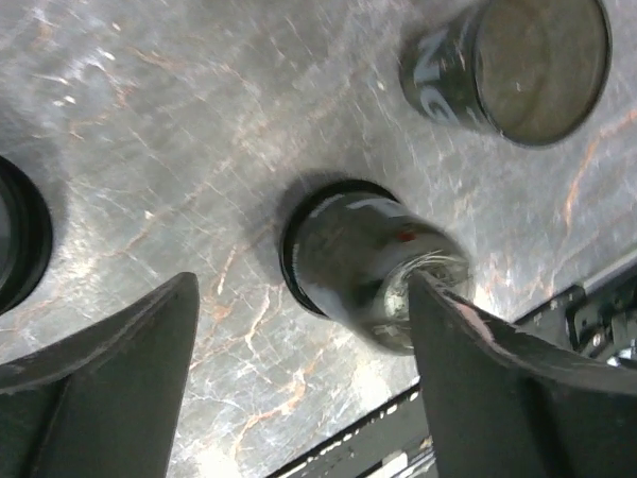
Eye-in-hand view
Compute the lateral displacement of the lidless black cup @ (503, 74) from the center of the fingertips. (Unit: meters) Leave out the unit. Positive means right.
+0.099
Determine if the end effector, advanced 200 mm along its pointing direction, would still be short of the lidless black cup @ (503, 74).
No.
